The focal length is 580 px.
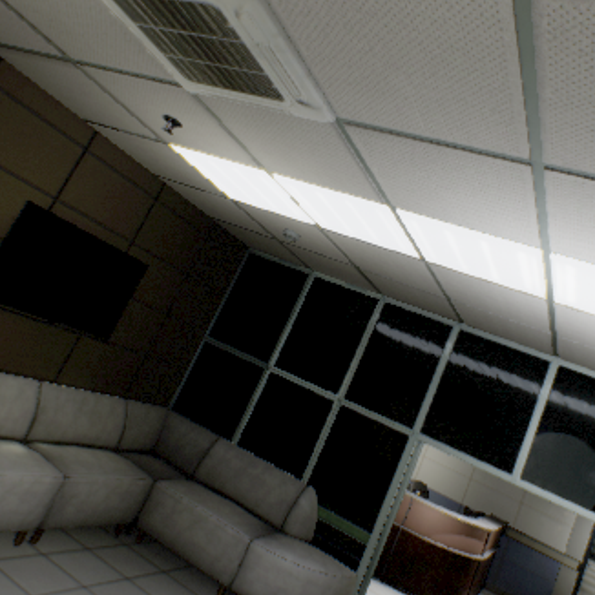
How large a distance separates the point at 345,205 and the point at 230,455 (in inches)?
148

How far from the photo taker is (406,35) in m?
1.90

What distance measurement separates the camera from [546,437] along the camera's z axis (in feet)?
18.5

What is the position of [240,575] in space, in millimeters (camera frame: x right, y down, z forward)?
(-467, 2468, 5604)

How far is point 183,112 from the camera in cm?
374

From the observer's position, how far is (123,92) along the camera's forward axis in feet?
12.8

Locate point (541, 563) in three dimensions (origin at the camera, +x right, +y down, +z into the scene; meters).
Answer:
(4.42, 4.71, 10.49)

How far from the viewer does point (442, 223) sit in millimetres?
3516

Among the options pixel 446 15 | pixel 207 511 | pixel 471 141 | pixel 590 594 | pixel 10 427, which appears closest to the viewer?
pixel 446 15

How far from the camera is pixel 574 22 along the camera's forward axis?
1485 millimetres

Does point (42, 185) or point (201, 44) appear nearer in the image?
point (201, 44)

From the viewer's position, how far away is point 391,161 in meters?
2.97

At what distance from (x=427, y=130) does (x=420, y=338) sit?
13.9ft

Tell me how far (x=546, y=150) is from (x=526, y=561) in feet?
34.3

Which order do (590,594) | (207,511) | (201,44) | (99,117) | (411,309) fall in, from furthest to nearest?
(590,594) > (411,309) > (207,511) > (99,117) > (201,44)

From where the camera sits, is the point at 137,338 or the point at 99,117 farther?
the point at 137,338

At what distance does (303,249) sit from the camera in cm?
623

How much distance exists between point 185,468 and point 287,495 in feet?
4.10

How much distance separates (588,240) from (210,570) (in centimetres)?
462

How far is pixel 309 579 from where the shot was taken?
5.57 metres

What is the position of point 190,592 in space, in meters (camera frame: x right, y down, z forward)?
(-0.89, 2.58, 5.59)

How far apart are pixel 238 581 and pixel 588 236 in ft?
14.6

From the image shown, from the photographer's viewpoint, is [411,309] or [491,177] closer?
[491,177]
